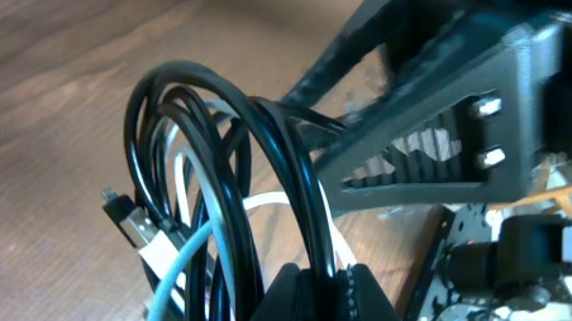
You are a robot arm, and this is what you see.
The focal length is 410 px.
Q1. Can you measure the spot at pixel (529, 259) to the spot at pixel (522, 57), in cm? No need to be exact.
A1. 33 cm

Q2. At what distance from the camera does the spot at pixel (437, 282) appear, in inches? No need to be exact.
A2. 19 in

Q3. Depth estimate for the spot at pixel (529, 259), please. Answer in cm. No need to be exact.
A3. 37 cm

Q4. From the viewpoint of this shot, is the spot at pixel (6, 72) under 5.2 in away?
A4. no

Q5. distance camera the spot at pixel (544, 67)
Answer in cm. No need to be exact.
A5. 11 cm

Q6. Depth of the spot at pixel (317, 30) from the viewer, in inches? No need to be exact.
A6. 20 in

